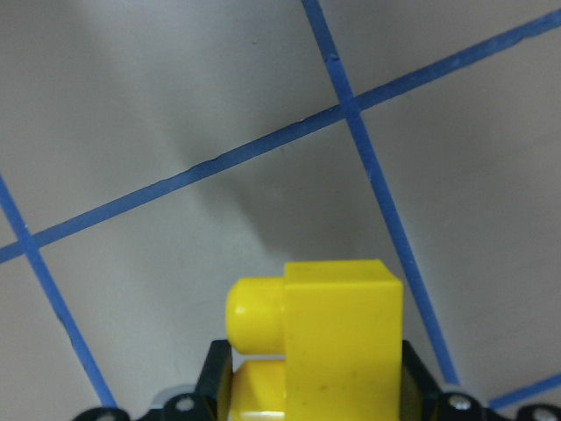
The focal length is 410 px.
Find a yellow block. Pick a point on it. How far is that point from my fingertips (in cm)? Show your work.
Where the fingertips would meet: pixel (314, 358), depth ~ 16.0 cm
Yellow block: pixel (330, 315), depth ~ 12.9 cm
Forward = object depth - fingertip depth = 12.9 - 16.0 = -3.1 cm
Right of the fingertips ~ 0.3 cm
Down from the fingertips ~ -2.5 cm
Distance = sqrt(forward**2 + right**2 + down**2) = sqrt((-3.1)**2 + 0.3**2 + (-2.5)**2) = 4.0 cm
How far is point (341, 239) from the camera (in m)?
0.278
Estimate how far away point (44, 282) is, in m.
0.283
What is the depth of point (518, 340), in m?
0.289
